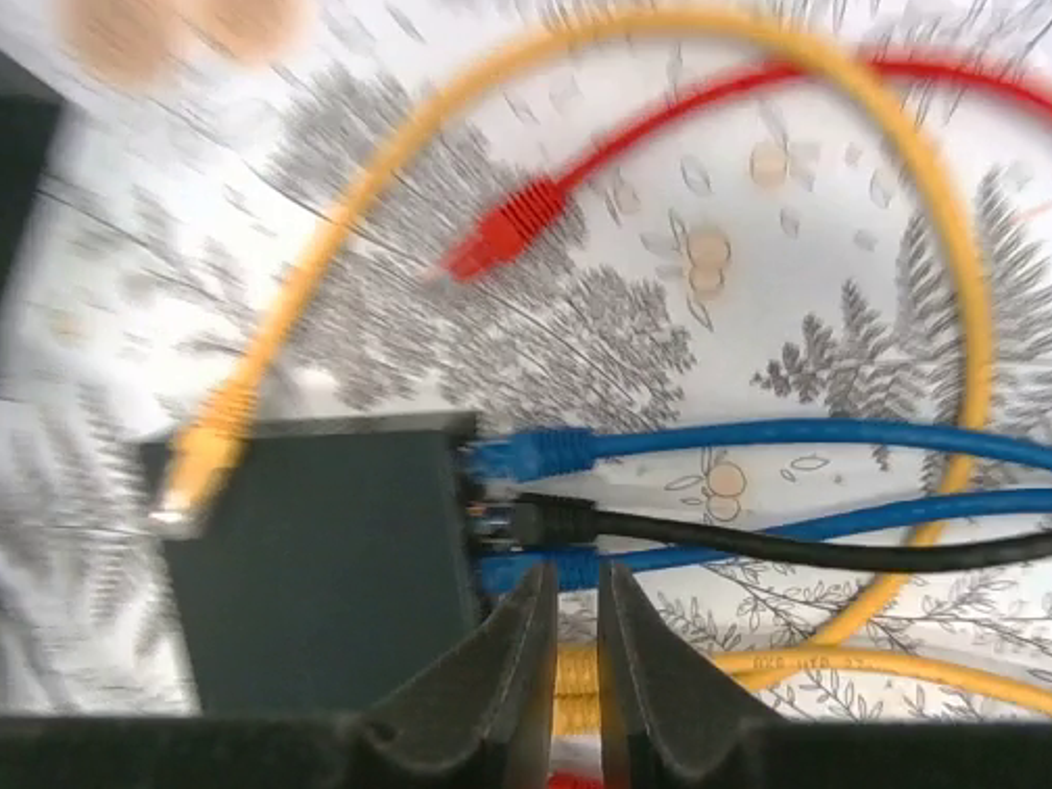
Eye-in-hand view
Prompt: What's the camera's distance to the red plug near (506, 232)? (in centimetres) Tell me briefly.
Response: From the viewpoint of this photo, the red plug near (506, 232) is 21.0 cm away.

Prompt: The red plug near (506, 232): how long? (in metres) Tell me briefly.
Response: At full length, the red plug near (506, 232) measures close to 0.037 m.

